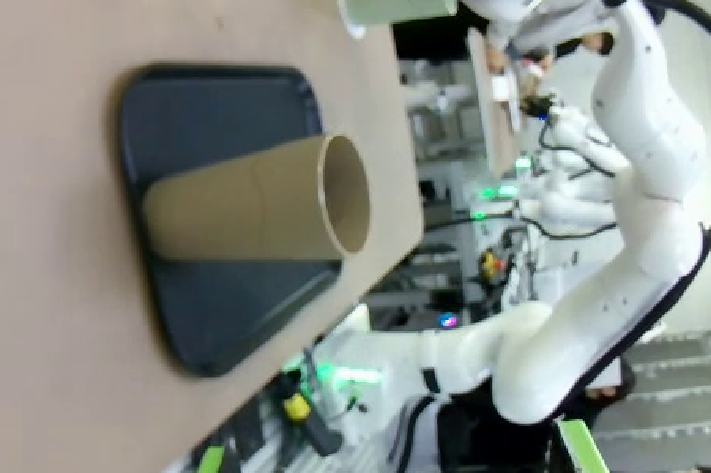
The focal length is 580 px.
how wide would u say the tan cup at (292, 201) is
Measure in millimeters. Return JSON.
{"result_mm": 71}

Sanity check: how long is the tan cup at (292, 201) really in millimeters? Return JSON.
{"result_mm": 167}

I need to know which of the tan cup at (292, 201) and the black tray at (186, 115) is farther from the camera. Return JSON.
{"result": "black tray"}

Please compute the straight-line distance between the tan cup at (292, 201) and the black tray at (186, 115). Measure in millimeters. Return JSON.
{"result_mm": 184}

